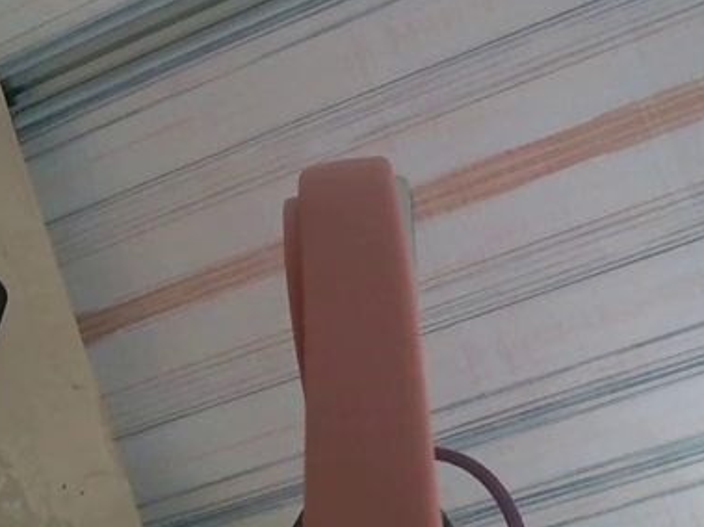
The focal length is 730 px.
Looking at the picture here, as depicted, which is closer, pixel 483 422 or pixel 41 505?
pixel 41 505

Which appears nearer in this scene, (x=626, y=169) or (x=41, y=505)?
(x=41, y=505)

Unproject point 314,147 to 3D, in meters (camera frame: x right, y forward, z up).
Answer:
(-0.036, 0.719, 0.114)

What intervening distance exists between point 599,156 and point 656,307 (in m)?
0.148

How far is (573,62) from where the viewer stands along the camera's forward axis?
677 mm

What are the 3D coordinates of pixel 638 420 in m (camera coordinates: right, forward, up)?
(0.265, 0.661, -0.145)

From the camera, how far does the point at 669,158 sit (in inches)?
26.01

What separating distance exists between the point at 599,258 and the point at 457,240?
132 millimetres

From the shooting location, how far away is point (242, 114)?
73.2 cm

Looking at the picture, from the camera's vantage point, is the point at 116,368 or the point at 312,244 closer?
the point at 312,244

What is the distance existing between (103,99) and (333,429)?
75.4 cm

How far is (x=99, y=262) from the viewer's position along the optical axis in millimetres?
757

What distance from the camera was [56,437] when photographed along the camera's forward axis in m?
0.600

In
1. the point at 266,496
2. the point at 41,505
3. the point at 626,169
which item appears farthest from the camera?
the point at 266,496

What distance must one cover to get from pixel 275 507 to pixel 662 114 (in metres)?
0.528

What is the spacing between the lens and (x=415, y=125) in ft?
2.303

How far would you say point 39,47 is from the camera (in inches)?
28.33

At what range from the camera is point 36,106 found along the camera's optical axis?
756 mm

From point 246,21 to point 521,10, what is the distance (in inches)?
10.54

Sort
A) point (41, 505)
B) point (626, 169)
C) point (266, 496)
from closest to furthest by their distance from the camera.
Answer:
1. point (41, 505)
2. point (626, 169)
3. point (266, 496)

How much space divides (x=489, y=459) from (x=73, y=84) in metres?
0.564

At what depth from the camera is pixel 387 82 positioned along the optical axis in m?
0.707

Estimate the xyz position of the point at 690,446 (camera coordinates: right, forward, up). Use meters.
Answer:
(0.310, 0.652, -0.168)
